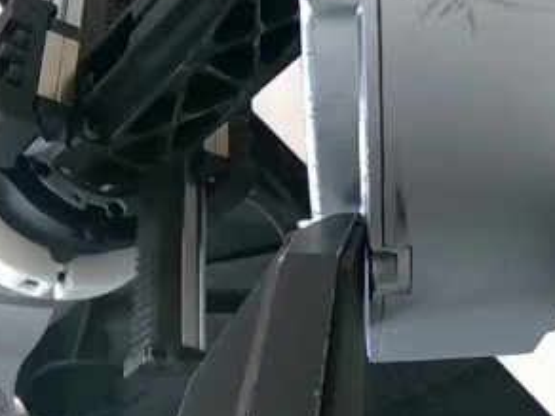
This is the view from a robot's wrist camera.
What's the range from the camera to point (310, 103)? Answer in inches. 3.7 inches.
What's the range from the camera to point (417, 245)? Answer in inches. 3.3 inches.
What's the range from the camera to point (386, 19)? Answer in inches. 3.0 inches.
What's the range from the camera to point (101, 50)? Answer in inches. 6.6 inches.
